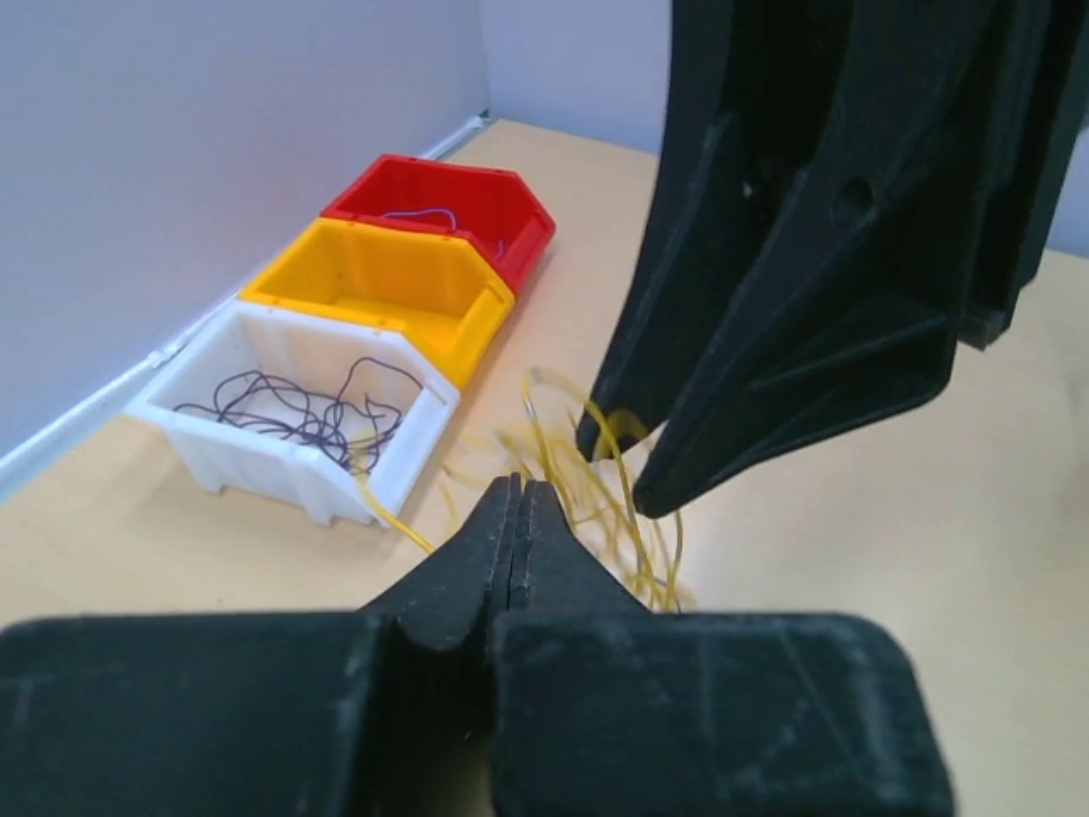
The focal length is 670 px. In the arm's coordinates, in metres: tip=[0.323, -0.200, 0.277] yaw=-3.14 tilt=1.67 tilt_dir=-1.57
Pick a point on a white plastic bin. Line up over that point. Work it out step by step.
White plastic bin: at (308, 349)
Where the gripper would land: (553, 811)
Gap right in the picture ≈ -0.179 m
Gap up in the picture ≈ 0.290 m
Picture right, in the arm's axes = (cos(yaw), sin(yaw)) = (cos(-3.14), sin(-3.14)) = (-1.000, -0.002)
Picture up, in the arm's axes = (-sin(yaw), cos(yaw)) = (0.002, -1.000)
Move = gap right × picture right + gap up × picture up = -0.179 × (-1.000, -0.002) + 0.290 × (0.002, -1.000) = (0.180, -0.290) m
Goal = tip + move = (0.323, -0.200) + (0.180, -0.290) = (0.503, -0.490) m
Distance to move = √(0.180² + (-0.290)²) = 0.341 m
Already lined up (within 0.02 m)? 0.341 ≥ 0.02, so no
